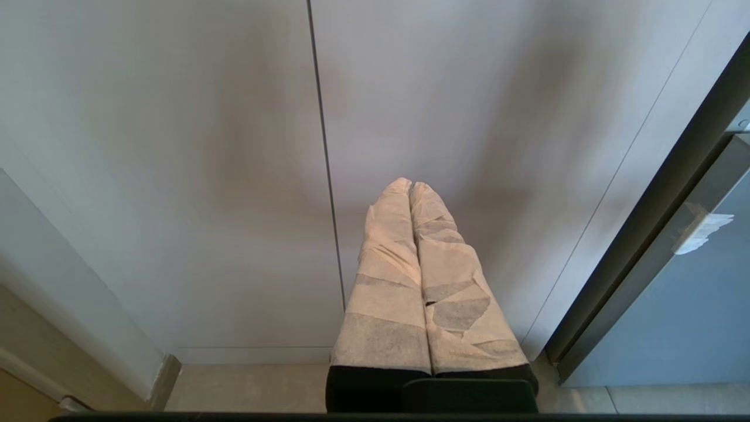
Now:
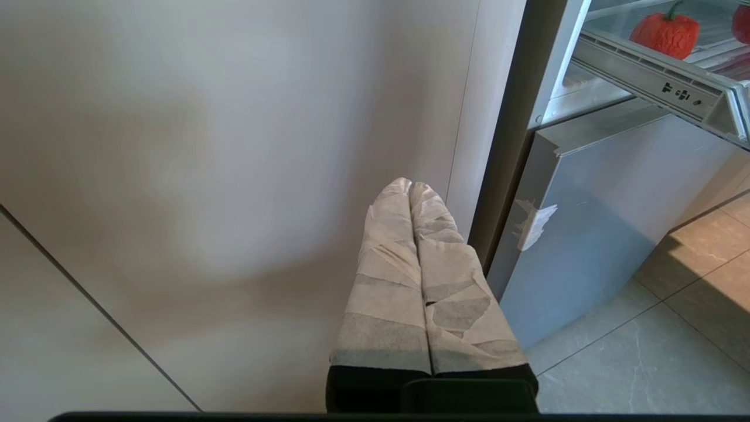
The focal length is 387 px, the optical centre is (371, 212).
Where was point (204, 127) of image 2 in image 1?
[452, 56]
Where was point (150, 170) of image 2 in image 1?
[405, 80]
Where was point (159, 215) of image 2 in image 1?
[394, 117]
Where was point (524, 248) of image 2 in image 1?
[678, 252]
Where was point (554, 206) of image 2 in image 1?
[730, 216]
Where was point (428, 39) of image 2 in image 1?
[653, 20]
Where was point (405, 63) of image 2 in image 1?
[624, 38]
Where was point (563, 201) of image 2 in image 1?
[743, 214]
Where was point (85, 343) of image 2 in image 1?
[308, 200]
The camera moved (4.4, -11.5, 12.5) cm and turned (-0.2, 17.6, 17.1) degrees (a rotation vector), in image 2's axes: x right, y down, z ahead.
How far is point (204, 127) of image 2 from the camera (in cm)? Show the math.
In image 1: (452, 56)
Lens distortion: small
Corrected for the turn = (452, 56) rotated by (0.2, -17.6, -17.1) degrees = (284, 55)
Disparity in x = 284 − 204 = 80 px
Pixels from centre = 284 − 371 = -87 px
Depth = (focal length × move right − pixels from centre × move ahead) / disparity = (387 × 4.4 − (-87) × 12.5) / 80 = (1702.8 − (-1087.5)) / 80 = 2790.3 / 80 = 34.9 cm
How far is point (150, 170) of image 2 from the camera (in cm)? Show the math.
In image 1: (405, 80)
Lens distortion: small
Corrected for the turn = (405, 80) rotated by (0.2, -17.6, -17.1) degrees = (244, 87)
Disparity in x = 244 − 150 = 94 px
Pixels from centre = 244 − 371 = -127 px
Depth = (focal length × move right − pixels from centre × move ahead) / disparity = (387 × 4.4 − (-127) × 12.5) / 94 = (1702.8 − (-1587.5)) / 94 = 3290.3 / 94 = 35.0 cm
